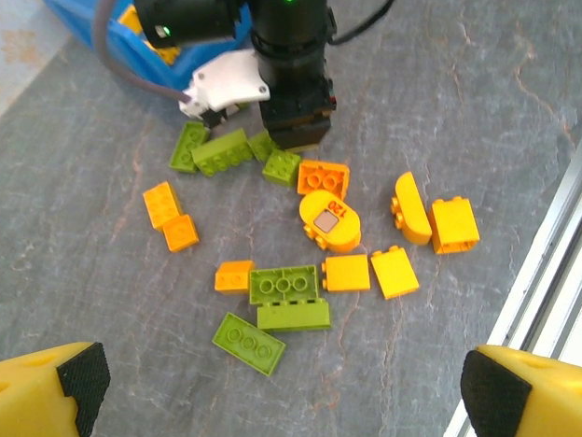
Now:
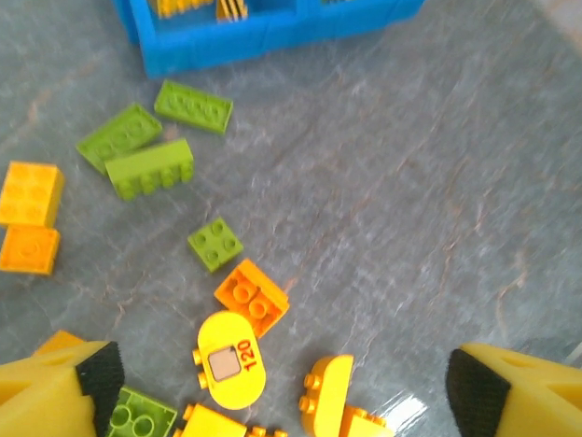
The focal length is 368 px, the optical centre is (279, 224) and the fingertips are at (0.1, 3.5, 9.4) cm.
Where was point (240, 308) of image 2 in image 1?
[318, 189]
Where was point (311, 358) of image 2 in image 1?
[387, 197]
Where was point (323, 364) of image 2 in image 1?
[394, 190]
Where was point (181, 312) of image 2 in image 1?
[286, 218]
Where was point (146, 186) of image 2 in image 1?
[220, 164]
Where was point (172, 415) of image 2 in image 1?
[313, 268]
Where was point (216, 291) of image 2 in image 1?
[298, 190]
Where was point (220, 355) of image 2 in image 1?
[320, 218]
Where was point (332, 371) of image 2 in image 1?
[400, 187]
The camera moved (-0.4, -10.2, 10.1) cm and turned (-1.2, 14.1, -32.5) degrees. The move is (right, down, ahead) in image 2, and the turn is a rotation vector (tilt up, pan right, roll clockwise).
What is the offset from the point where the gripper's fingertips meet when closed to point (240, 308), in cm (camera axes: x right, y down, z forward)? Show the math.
In image 1: (318, 189)
Lens distortion: small
With the camera's turn undone = (318, 189) rotated by (1.2, -14.1, 32.5) degrees = (247, 183)
Disparity in y = 183 - 308 = -125 px
Pixels from centre = 183 - 224 = -41 px
Depth = (focal length · move down - pixels from centre · move ahead) / disparity = (368 · (-10.2) - (-41) · 10.1) / (-125) = (-3753.6 - (-414.1)) / (-125) = -3339.5 / (-125) = 26.7 cm
Right of the camera = (x - centre x) · depth / focal length = (240 - 279) · 26.7 / 368 = -2.8 cm
Down from the camera = (y - centre y) · depth / focal length = (308 - 224) · 26.7 / 368 = 6.1 cm
From the fingertips = (right, down, depth) - fingertips = (-2.8, 6.1, 26.7) - (0.1, 3.5, 9.4) = (-2.9, 2.6, 17.3) cm
Between the fingers? no
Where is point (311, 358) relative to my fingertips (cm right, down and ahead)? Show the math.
In image 1: (387, 197)
Lens distortion: small
With the camera's turn undone = (387, 197) rotated by (1.2, -14.1, 32.5) degrees = (298, 226)
Disparity in y = 226 - 358 = -132 px
Pixels from centre = 226 - 224 = 2 px
Depth = (focal length · move down - pixels from centre · move ahead) / disparity = (368 · (-10.2) - 2 · 10.1) / (-132) = (-3753.6 - 20.2) / (-132) = -3773.8 / (-132) = 28.6 cm
Right of the camera = (x - centre x) · depth / focal length = (311 - 279) · 28.6 / 368 = 2.5 cm
Down from the camera = (y - centre y) · depth / focal length = (358 - 224) · 28.6 / 368 = 10.4 cm
From the fingertips = (right, down, depth) - fingertips = (2.5, 10.4, 28.6) - (0.1, 3.5, 9.4) = (2.4, 6.9, 19.2) cm
Between the fingers? no
